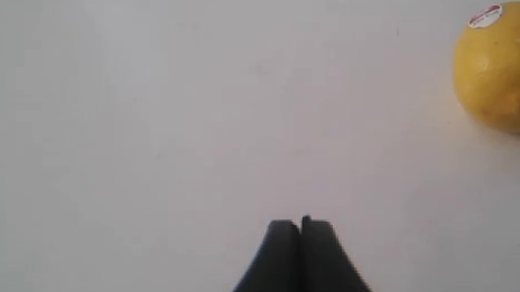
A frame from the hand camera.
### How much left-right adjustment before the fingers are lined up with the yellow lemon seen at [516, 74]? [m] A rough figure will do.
Right 0.09 m.

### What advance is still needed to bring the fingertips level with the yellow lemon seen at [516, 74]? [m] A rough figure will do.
Around 0.13 m.

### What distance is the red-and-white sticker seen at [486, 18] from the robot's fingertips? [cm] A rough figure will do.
Around 18 cm.

